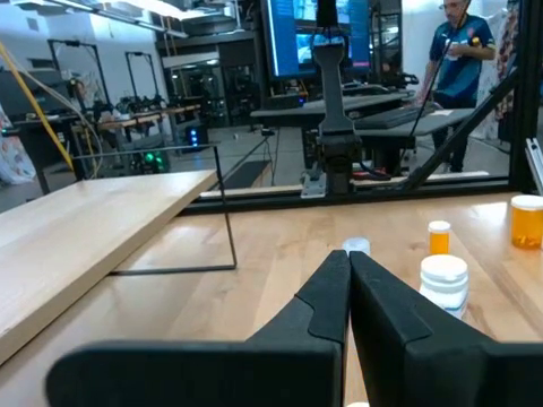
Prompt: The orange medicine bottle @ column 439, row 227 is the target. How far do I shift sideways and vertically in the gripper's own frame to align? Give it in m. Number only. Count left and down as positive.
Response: (-0.15, 0.12)

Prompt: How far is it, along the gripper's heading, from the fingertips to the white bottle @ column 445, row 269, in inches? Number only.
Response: 7

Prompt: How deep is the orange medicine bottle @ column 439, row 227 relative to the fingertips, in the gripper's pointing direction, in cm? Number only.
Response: 32

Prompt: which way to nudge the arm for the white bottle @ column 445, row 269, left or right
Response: right

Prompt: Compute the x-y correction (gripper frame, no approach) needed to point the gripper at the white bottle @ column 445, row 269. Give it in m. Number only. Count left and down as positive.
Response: (-0.10, 0.10)

